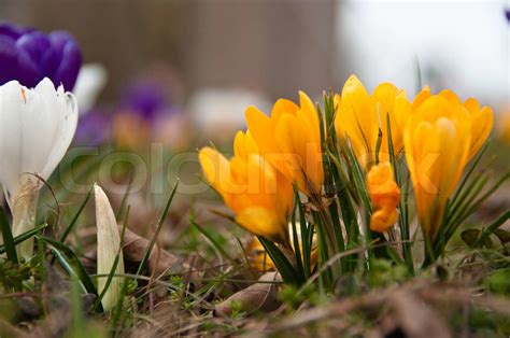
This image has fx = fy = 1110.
The range from the camera to the grass blade near (157,230) is 40.1cm.
From where the picture was taken, the point at (271,219) is about 36.6cm away.
A string stretched from the grass blade near (157,230) to the dry brown leaf near (254,297) would measure 4.3cm.
